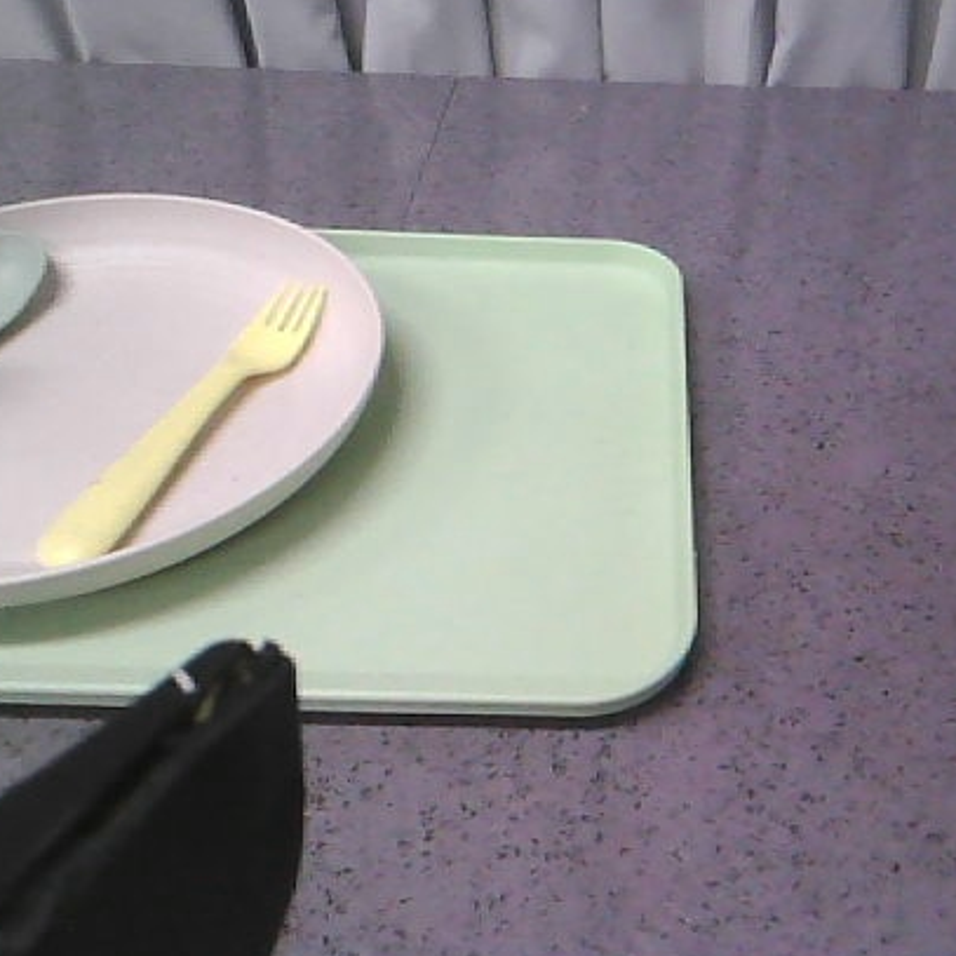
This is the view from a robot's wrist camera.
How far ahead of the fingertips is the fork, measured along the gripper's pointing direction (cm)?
Approximately 24.8 centimeters.
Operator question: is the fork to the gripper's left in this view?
Yes.
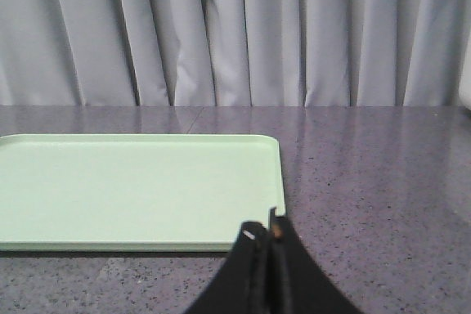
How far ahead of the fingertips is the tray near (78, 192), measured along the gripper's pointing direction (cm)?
Approximately 26.0 centimeters.
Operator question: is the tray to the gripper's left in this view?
Yes.
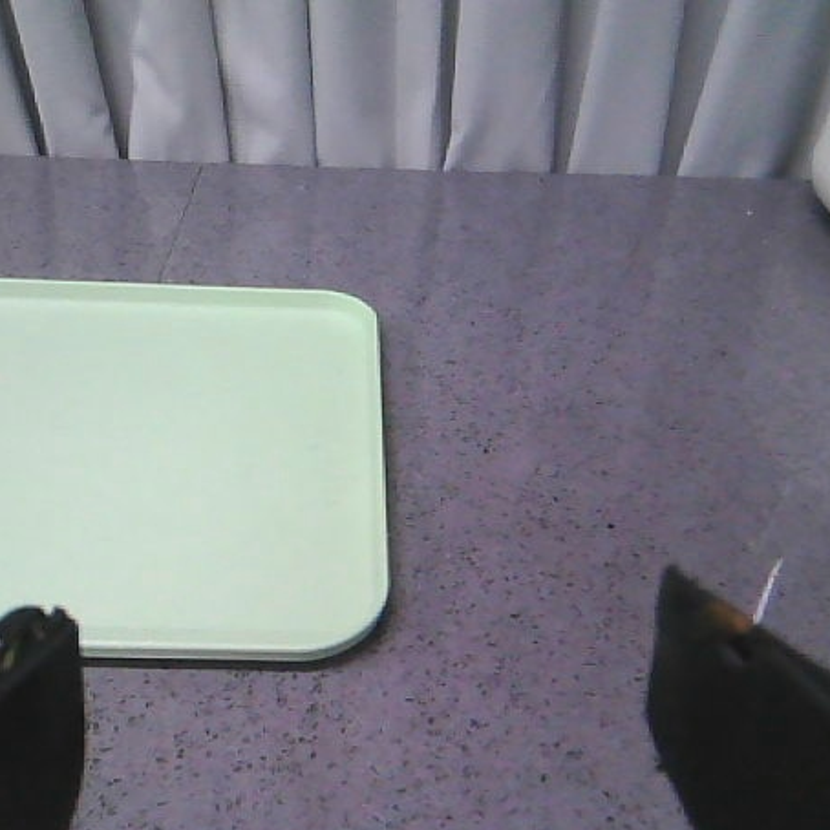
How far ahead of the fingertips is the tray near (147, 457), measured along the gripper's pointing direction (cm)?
Approximately 28.5 centimeters.
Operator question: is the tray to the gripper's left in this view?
Yes.
